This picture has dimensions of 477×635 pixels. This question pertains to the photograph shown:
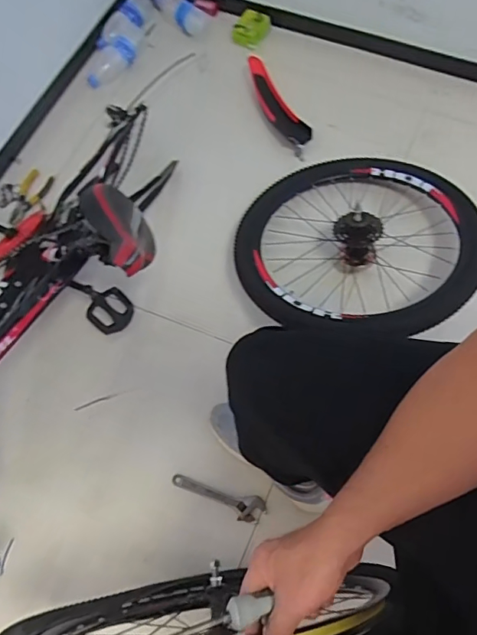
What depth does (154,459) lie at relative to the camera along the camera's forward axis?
974 mm

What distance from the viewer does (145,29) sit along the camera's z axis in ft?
4.347

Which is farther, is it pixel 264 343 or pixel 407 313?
pixel 407 313

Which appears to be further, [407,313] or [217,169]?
[217,169]

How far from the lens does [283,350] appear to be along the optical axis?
536mm

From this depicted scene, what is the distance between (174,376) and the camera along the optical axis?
1.010 meters

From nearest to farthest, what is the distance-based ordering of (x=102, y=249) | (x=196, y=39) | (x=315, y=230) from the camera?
(x=102, y=249) < (x=315, y=230) < (x=196, y=39)

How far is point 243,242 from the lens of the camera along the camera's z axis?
1080mm

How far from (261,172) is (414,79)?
1.505ft

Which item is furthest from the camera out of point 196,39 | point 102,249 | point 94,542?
point 196,39

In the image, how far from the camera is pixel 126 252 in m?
0.754

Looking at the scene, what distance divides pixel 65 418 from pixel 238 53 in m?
0.943

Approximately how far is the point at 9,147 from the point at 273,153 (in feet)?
1.967

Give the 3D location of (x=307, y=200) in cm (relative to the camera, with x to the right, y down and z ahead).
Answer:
(16.0, -26.3, 113.0)

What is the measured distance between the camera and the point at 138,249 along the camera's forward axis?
0.759 metres

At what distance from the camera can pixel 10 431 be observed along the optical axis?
3.426ft

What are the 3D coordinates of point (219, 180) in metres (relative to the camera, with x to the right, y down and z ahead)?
(-0.045, -0.354, 1.334)

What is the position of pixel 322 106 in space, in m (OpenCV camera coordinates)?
(0.200, -0.486, 1.173)

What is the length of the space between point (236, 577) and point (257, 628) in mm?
432

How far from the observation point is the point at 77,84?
4.241 feet

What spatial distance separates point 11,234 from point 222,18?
30.26 inches

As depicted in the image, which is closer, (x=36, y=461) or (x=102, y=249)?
(x=102, y=249)

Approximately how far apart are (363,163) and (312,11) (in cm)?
40.6
